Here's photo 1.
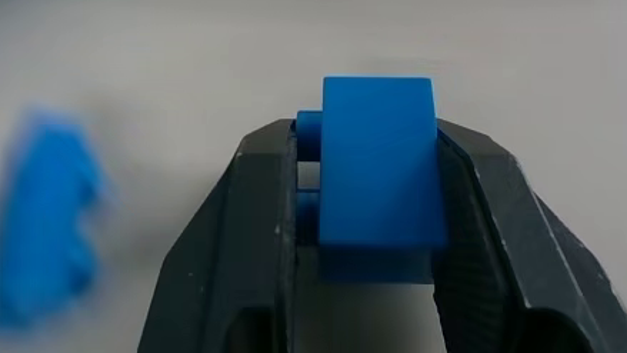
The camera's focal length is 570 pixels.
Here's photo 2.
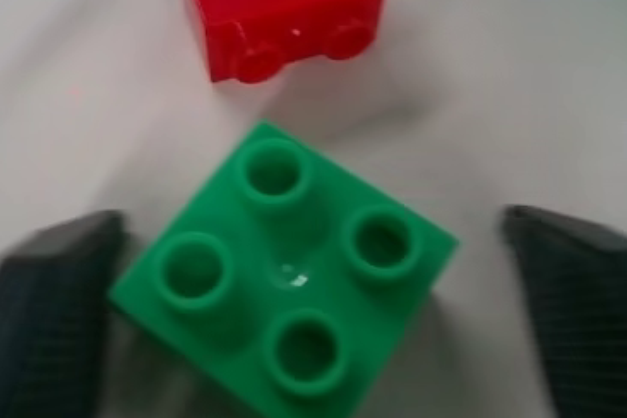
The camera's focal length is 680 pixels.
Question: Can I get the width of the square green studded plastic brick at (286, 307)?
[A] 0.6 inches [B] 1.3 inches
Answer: B

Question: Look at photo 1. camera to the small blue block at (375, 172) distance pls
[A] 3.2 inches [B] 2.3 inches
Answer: A

